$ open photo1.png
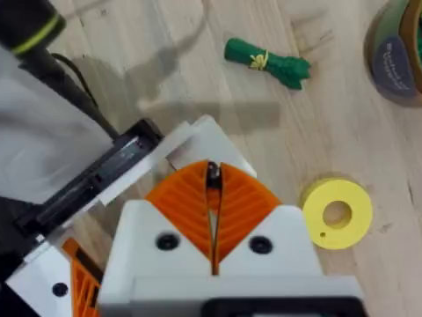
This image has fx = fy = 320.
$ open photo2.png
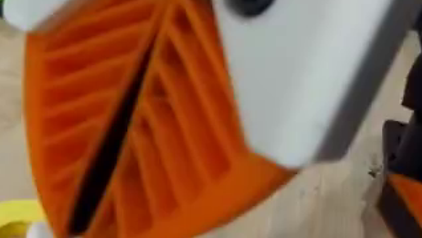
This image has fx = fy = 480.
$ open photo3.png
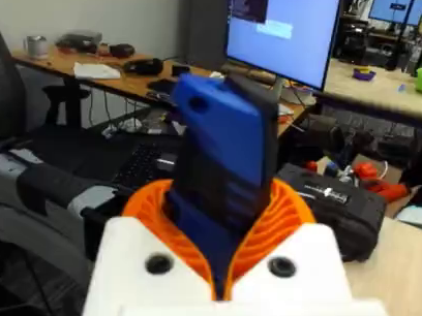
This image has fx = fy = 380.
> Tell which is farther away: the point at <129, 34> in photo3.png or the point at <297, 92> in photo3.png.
The point at <129, 34> in photo3.png
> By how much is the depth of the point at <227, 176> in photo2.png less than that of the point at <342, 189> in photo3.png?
0.667 m
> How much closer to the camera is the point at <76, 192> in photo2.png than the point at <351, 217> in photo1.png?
0.266 m
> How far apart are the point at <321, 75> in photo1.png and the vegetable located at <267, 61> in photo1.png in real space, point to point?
0.075 m
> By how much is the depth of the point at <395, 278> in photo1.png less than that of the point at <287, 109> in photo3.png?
1.255 m
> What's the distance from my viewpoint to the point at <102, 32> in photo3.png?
2.759 m
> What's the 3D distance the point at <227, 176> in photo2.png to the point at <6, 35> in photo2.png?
0.677 m
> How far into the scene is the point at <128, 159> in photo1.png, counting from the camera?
0.191 m
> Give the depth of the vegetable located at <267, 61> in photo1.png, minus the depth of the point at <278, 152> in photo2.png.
0.259 m
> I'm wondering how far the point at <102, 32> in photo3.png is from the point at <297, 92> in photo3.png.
1.624 m
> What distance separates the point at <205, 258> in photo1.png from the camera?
0.115 m
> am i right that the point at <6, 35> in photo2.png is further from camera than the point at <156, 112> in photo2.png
Yes
